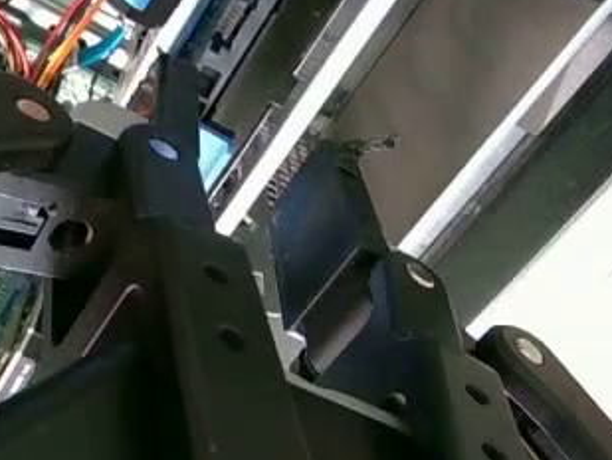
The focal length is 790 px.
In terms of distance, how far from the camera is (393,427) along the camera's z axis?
97mm

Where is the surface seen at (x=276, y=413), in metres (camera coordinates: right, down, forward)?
(-0.003, 0.018, 0.077)

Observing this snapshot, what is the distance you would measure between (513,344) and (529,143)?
0.077 metres

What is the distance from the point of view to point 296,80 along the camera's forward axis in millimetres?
194

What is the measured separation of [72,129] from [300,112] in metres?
0.095

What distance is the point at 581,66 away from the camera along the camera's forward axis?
183mm

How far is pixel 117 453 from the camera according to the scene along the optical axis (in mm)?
71

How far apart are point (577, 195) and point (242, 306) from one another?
12.8 cm

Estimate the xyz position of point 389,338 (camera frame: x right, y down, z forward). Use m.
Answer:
(0.011, 0.015, 0.114)

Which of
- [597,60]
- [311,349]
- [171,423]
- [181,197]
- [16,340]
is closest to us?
[171,423]

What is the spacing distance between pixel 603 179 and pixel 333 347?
0.306ft

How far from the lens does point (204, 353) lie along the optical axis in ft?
0.258

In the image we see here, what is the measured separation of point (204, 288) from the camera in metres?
0.087

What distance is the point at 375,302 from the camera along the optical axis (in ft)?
0.403

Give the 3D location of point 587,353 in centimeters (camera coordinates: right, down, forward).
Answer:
(15.2, 6.7, 46.4)

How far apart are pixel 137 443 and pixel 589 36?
147 mm

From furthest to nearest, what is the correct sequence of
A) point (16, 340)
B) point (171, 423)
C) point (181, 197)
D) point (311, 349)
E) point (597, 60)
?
point (16, 340) > point (597, 60) > point (311, 349) > point (181, 197) > point (171, 423)

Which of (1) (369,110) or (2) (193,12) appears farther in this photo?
(1) (369,110)

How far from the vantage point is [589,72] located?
0.183 meters

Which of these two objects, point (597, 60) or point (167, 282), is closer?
point (167, 282)

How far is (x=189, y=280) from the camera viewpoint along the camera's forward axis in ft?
0.286

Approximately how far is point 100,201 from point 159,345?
35 millimetres

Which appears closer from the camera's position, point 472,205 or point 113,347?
point 113,347
